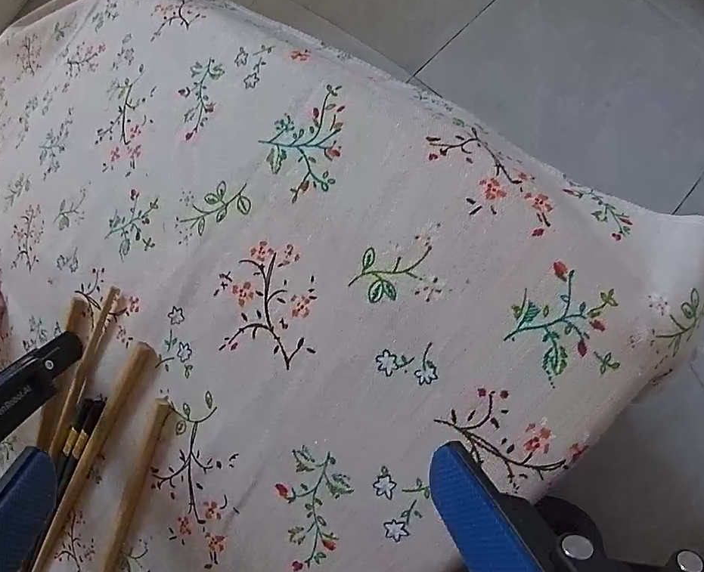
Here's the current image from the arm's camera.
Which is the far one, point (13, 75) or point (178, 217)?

Point (13, 75).

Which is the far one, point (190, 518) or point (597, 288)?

Point (190, 518).

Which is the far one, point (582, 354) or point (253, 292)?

Point (253, 292).

